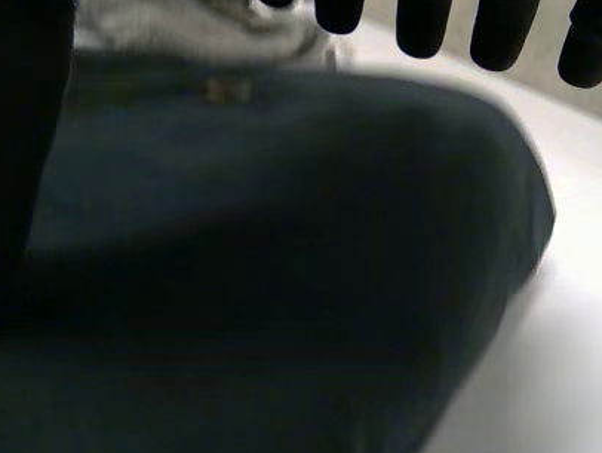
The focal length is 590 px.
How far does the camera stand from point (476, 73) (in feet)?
2.19

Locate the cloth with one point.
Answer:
(215, 361)

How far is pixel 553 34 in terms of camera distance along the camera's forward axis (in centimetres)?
62.0

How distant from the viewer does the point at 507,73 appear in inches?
26.17

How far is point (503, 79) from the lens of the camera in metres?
0.66

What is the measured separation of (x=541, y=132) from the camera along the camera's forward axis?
499 mm
